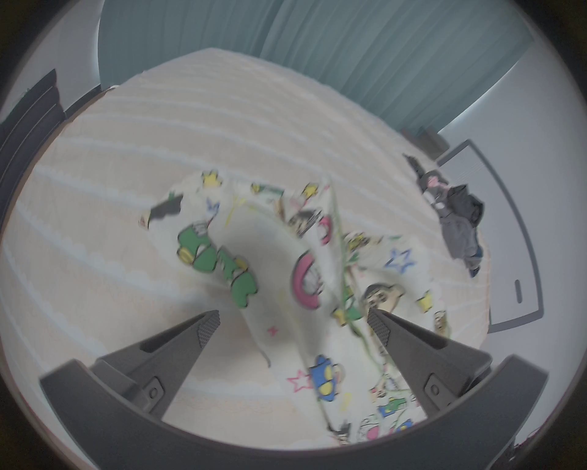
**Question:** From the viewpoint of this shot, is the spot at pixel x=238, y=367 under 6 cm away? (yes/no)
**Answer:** no

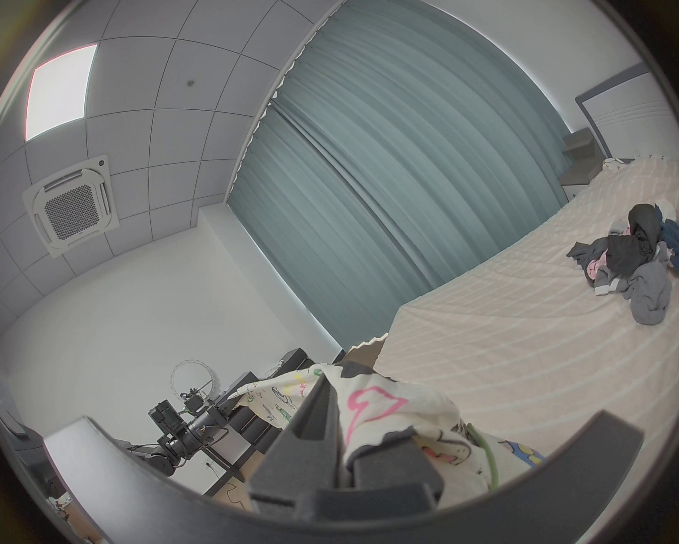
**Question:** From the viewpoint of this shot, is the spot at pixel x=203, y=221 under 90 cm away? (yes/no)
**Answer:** no

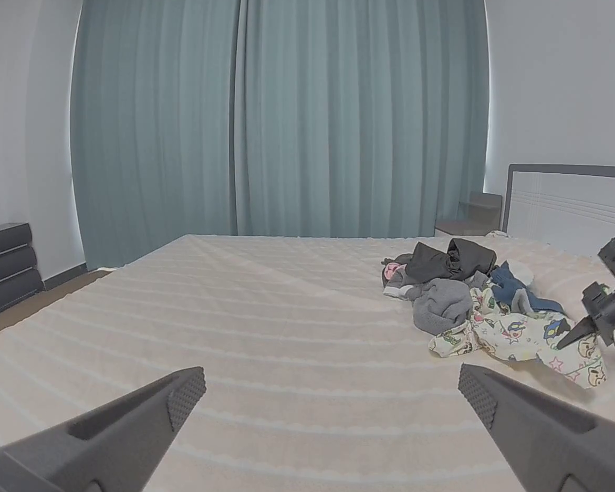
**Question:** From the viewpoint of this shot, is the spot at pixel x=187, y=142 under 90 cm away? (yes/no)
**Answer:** no

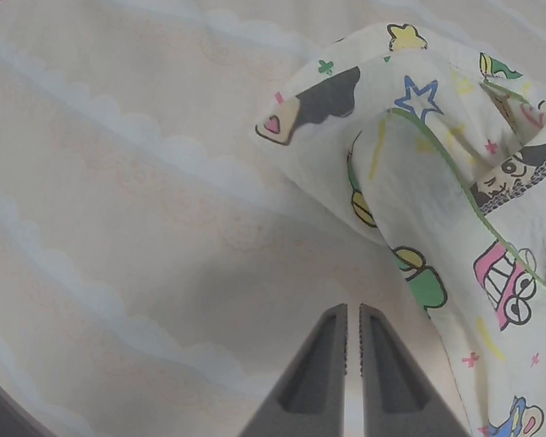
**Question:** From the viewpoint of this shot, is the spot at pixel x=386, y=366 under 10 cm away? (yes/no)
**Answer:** yes

